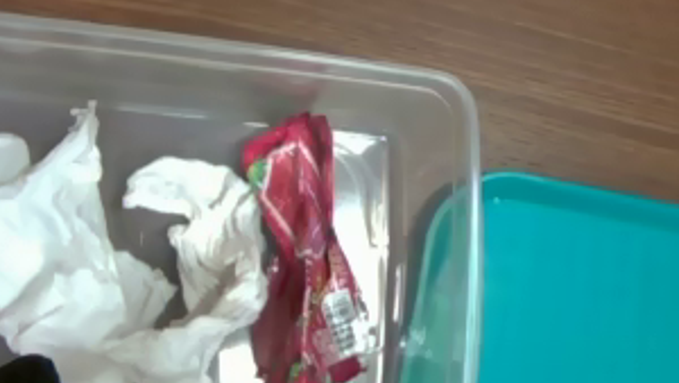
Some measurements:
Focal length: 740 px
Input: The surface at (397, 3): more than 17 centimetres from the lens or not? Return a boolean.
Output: true
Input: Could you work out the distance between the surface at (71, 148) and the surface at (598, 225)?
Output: 28.7 centimetres
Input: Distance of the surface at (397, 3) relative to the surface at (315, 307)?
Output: 18.0 centimetres
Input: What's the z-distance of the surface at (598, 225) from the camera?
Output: 42.4 centimetres
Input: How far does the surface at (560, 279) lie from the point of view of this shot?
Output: 41.8 centimetres
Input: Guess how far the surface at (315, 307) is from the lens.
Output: 35.7 centimetres
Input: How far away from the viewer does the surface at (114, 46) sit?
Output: 29.5 centimetres
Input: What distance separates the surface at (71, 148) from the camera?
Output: 32.7 centimetres
